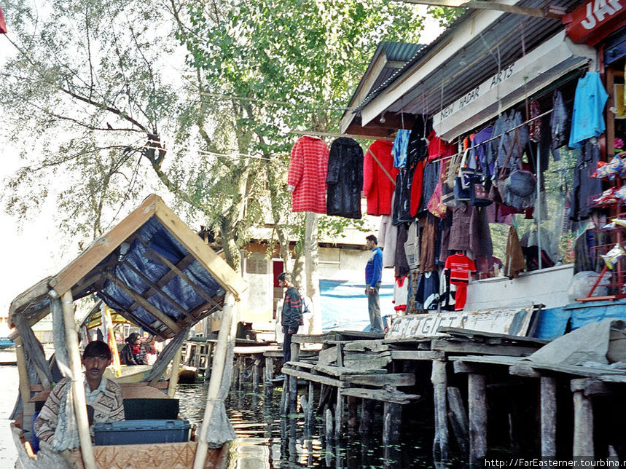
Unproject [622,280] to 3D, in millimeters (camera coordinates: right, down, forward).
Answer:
(3110, 457, 7445)

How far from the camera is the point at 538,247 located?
9366 mm

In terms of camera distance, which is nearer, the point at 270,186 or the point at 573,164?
the point at 573,164

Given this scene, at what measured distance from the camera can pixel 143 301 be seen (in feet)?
31.6

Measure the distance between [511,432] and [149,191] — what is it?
49.5 ft

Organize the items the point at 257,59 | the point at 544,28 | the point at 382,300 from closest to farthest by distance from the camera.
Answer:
the point at 544,28 → the point at 257,59 → the point at 382,300

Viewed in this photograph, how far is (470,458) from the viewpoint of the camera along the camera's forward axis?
7.81 metres

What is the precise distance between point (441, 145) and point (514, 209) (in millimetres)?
1897

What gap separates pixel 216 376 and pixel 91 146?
52.3ft

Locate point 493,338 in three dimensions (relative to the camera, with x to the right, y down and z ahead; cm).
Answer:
(202, 116, 829)

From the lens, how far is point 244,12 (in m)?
18.9

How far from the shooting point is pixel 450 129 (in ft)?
34.7

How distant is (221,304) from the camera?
882 cm

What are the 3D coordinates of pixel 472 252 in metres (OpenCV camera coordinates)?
(2.15, 0.24, 9.97)

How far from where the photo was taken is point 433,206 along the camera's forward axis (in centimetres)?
1079

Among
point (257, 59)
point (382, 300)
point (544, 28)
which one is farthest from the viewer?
point (382, 300)

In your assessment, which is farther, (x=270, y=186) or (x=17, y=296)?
(x=270, y=186)

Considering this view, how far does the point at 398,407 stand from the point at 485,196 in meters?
3.01

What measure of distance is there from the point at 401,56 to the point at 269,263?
16.7m

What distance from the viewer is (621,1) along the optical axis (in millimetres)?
7344

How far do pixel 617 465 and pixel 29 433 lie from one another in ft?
19.5

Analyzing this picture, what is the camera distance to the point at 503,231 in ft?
35.1

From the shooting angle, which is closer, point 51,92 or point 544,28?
point 544,28
